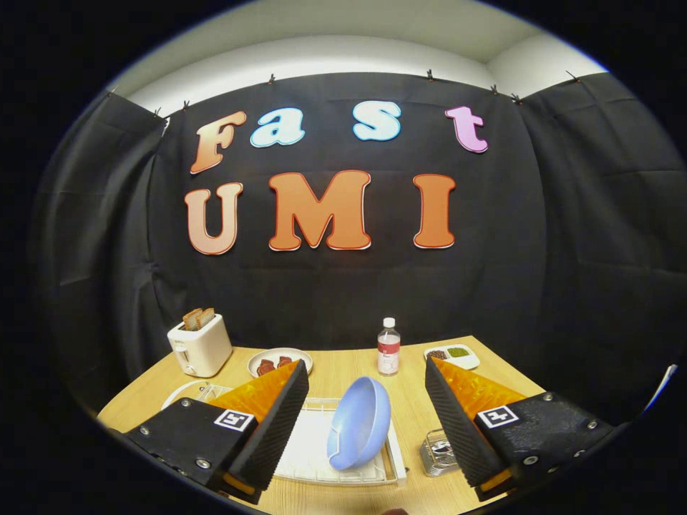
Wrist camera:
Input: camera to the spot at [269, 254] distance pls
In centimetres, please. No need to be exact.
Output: 77 centimetres.
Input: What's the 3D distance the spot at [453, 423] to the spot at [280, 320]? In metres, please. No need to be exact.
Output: 0.79 metres.
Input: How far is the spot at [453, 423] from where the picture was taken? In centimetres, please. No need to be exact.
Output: 7 centimetres.
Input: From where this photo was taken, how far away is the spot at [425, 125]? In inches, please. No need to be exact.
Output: 28 inches.
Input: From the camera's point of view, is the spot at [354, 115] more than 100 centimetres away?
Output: No.
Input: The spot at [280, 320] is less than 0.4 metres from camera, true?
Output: No.
